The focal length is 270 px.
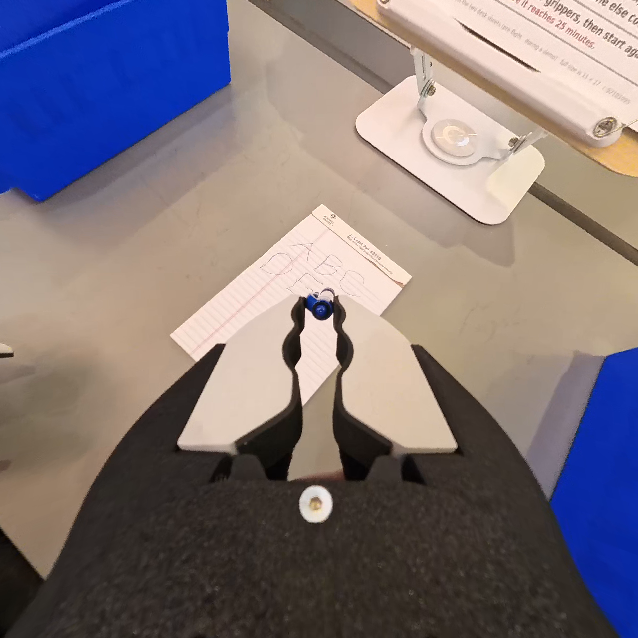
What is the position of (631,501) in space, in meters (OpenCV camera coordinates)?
(0.207, 0.121, 0.177)

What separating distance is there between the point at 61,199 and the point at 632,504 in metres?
0.527

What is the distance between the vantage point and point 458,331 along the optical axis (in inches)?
10.66

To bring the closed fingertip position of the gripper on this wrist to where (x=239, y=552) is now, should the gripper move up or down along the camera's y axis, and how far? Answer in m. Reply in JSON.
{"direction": "down", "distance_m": 0.048}

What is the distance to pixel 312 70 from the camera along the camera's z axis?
37.1 cm

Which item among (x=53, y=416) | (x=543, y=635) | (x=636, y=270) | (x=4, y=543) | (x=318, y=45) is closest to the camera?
(x=543, y=635)

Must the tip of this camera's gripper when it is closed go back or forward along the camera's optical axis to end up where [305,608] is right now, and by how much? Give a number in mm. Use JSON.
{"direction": "back", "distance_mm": 105}

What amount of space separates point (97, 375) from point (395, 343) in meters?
0.247

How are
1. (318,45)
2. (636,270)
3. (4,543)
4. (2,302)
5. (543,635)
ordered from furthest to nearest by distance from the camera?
(318,45) → (636,270) → (4,543) → (2,302) → (543,635)

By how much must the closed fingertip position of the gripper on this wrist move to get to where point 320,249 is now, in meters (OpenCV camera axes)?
(0.003, -0.063, 0.137)

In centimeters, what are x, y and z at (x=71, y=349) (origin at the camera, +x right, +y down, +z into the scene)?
(-20.7, 2.6, 22.4)

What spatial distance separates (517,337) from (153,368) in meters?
0.349

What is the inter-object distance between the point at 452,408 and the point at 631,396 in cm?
27.7

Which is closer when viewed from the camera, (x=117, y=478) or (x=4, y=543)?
(x=117, y=478)

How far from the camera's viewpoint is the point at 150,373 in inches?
8.86

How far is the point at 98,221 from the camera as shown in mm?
263

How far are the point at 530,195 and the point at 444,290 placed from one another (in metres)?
0.198

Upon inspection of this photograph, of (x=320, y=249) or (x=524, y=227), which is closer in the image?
(x=320, y=249)

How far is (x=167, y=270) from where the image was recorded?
25.6cm

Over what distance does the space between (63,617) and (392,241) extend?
1.025 feet

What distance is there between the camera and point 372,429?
6.7 centimetres

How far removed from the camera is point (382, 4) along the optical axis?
0.687 feet

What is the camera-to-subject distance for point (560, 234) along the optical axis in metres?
0.327

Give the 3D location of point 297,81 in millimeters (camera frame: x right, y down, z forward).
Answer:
(-29, -320, 360)

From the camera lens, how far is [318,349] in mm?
247

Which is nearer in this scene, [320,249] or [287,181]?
[320,249]

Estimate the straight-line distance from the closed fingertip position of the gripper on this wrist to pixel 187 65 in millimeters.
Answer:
329
